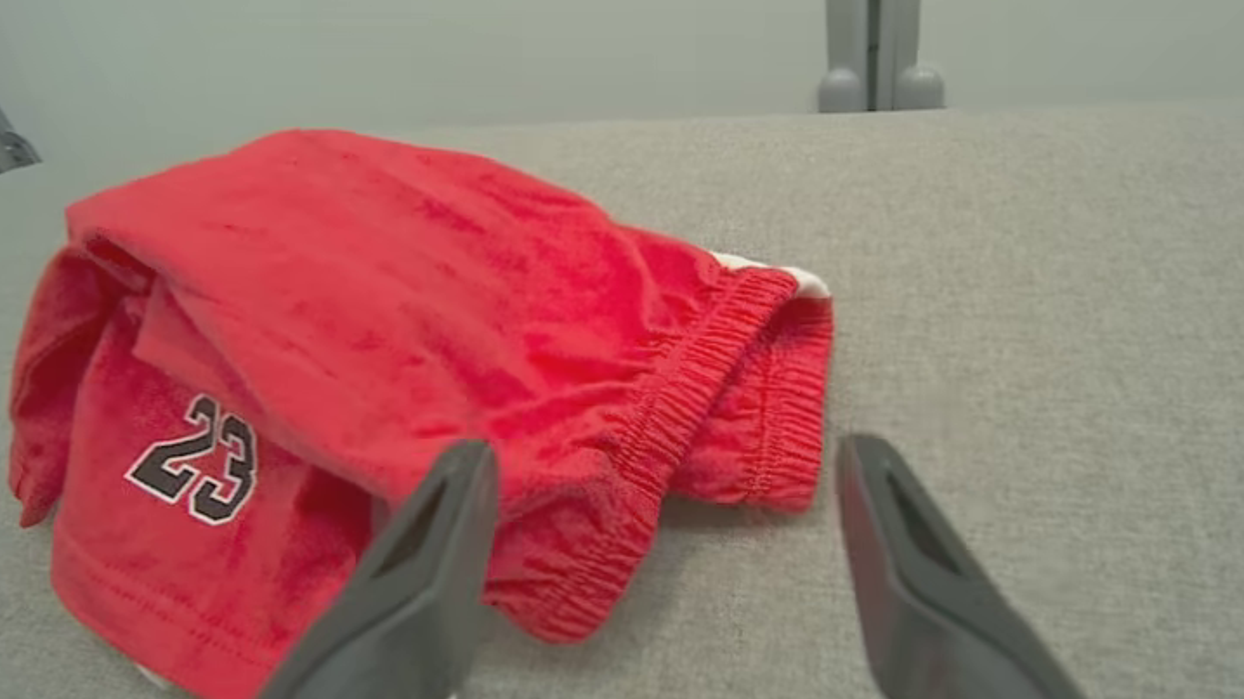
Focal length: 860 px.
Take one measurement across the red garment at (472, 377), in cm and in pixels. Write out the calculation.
Real size ~ 26.0 cm
Opposite edges: (11, 471), (827, 305)
Size in the image = sqrt((827 - 11)**2 + (471 - 305)**2) = 833 px
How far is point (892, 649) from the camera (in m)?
0.089
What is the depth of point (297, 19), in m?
0.857
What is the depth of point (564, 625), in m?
0.199
